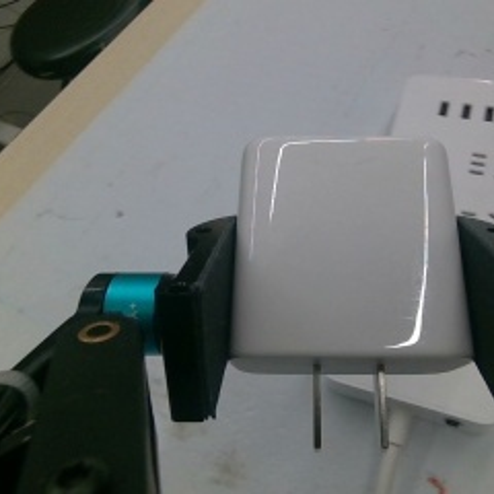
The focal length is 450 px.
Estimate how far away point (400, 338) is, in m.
0.091
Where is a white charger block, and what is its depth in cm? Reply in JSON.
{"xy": [350, 287], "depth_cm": 9.5}
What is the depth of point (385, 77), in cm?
35.2
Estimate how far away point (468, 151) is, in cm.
26.9
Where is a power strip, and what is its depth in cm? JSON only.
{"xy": [472, 114], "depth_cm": 28.2}
